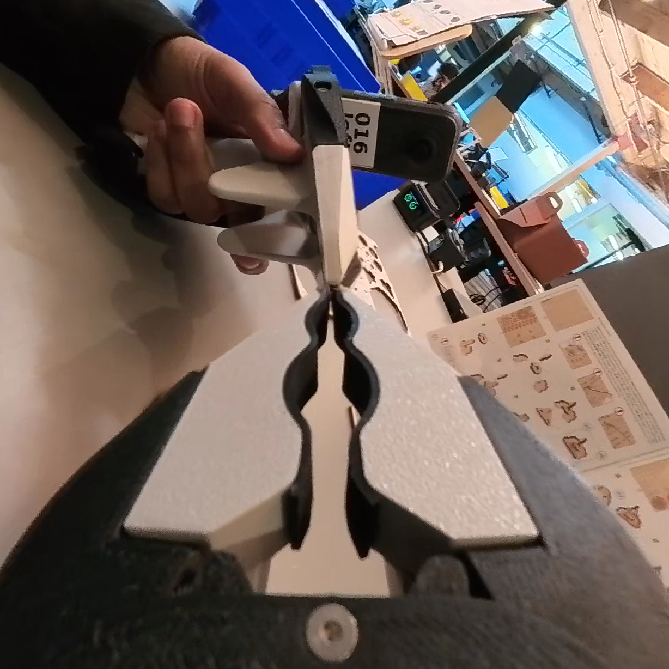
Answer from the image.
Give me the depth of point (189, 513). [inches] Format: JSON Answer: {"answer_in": 2.6}
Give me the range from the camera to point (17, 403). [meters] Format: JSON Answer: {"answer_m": 0.145}
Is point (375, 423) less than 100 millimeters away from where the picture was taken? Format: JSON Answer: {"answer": true}
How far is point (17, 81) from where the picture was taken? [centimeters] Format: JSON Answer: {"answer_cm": 22.3}
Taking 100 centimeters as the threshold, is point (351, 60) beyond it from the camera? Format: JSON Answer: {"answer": false}
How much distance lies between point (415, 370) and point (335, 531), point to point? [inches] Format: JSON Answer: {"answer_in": 6.5}
